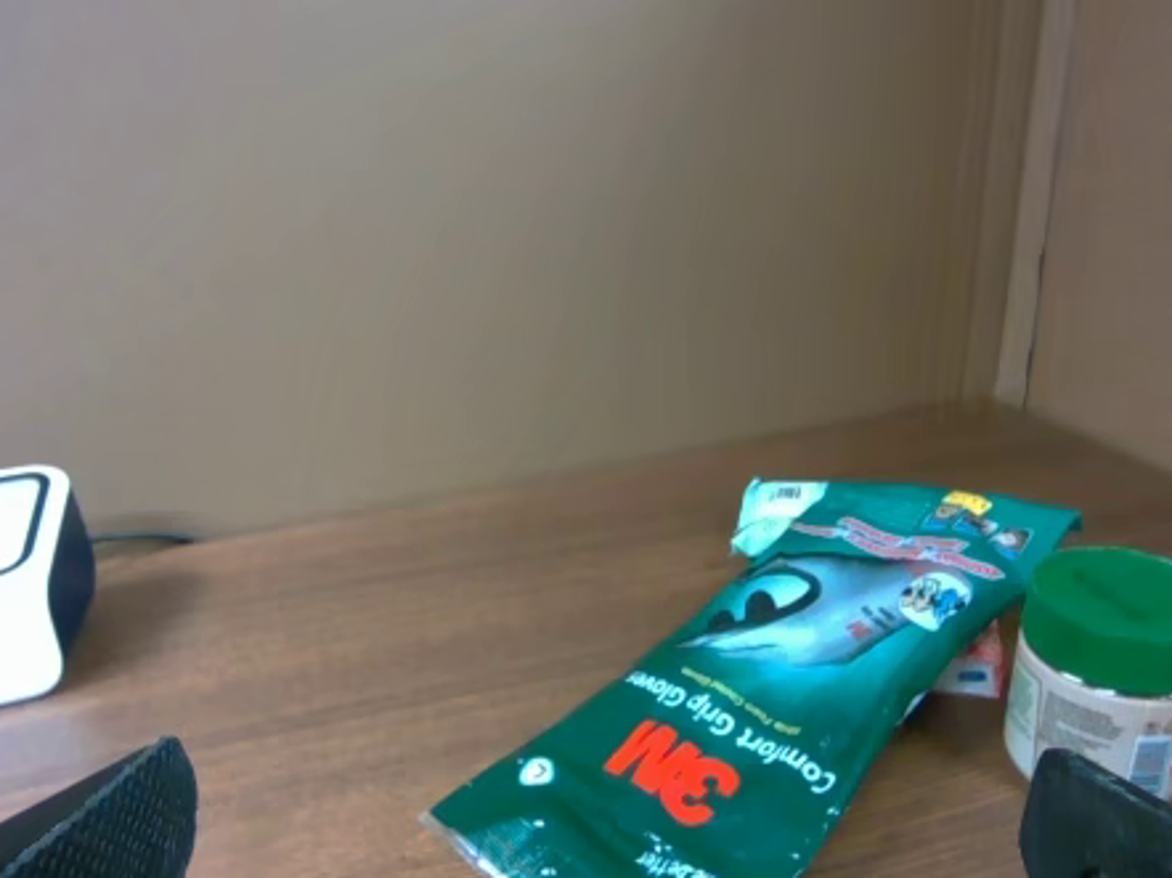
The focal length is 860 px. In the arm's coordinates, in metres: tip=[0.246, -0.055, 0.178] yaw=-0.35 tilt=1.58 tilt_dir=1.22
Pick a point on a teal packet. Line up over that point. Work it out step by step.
Teal packet: pixel (645, 826)
Where the gripper would land: below the image
Offset right in the image ≈ 0.000 m
Offset up in the image ≈ 0.167 m
Image right, in the arm's axes = (cos(yaw), sin(yaw)) = (cos(-0.35), sin(-0.35)) = (0.939, -0.343)
Image up, in the arm's axes = (-sin(yaw), cos(yaw)) = (0.343, 0.939)
Move = offset right · image right + offset up · image up = 0.000 · (0.939, -0.343) + 0.167 · (0.343, 0.939) = (0.057, 0.157) m
New position = tip + move = (0.246, -0.055) + (0.057, 0.157) = (0.303, 0.102) m
Distance to move = √(0.057² + 0.157²) = 0.167 m
Lined up to begin with (within 0.02 m)? 0.167 ≥ 0.02, so no
